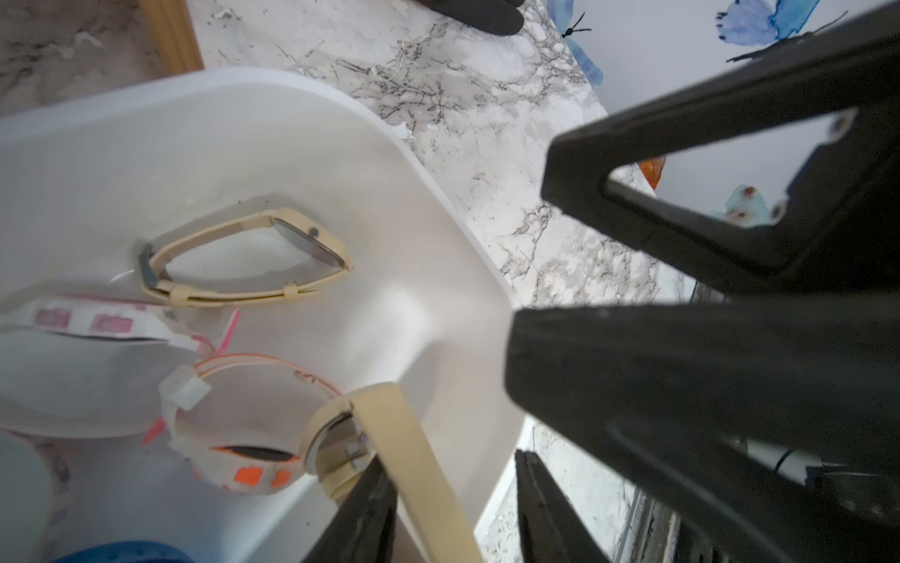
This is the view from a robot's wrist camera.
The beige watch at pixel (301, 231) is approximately 3.5 cm in width.
